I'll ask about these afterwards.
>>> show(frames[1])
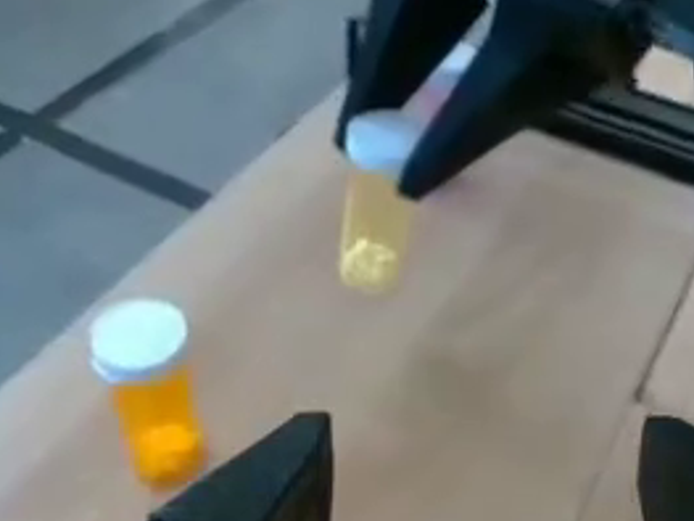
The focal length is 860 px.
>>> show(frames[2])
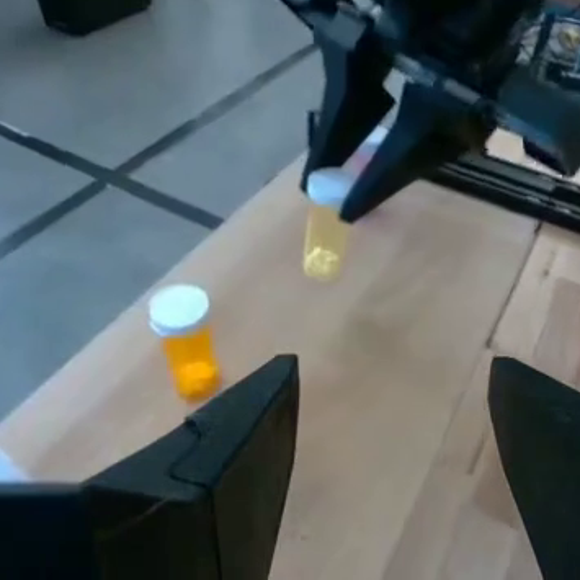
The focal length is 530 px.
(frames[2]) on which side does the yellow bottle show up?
left
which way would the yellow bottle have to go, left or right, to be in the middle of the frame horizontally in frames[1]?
right
